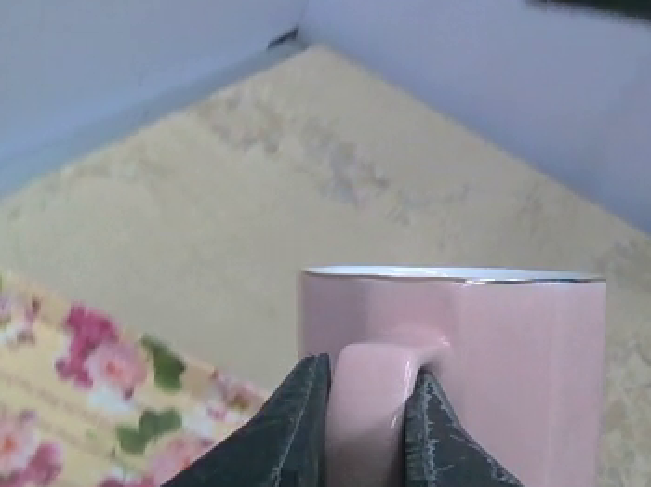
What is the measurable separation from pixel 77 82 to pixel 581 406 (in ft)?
1.564

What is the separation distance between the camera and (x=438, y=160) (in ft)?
2.277

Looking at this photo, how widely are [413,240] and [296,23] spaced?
36.0cm

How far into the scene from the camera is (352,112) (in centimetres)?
71.0

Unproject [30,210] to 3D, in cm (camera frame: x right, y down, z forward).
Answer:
(-18.2, -2.0, 47.5)

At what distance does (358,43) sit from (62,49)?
37.8 centimetres

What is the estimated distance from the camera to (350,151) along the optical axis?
2.156 ft

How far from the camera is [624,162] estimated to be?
728 millimetres

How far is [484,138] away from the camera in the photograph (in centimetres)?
78.9

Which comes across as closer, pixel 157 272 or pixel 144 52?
pixel 157 272

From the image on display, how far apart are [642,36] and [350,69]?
0.979ft

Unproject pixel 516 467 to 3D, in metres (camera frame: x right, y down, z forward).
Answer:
(0.042, 0.049, 0.153)

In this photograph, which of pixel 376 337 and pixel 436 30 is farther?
pixel 436 30

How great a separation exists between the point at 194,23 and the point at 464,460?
60.4 cm

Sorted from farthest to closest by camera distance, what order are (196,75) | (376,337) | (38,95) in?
(196,75) → (38,95) → (376,337)

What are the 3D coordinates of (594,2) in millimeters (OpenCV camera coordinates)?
(101, -91, 265)

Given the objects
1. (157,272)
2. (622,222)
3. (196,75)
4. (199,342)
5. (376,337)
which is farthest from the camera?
(622,222)

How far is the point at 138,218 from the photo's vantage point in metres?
0.500

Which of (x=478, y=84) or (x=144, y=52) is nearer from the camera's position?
(x=144, y=52)

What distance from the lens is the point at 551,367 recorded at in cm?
15.7

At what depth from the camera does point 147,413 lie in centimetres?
38.2

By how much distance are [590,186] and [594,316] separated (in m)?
0.630

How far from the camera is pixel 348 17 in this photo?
807mm
